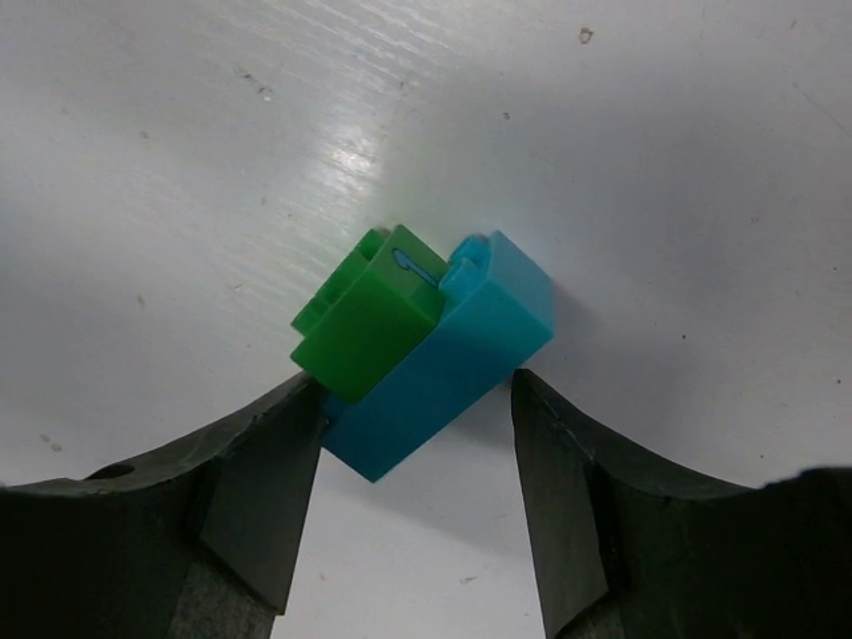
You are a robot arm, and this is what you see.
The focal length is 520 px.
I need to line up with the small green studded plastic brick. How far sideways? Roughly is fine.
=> Roughly 7 millimeters to the left for the small green studded plastic brick.
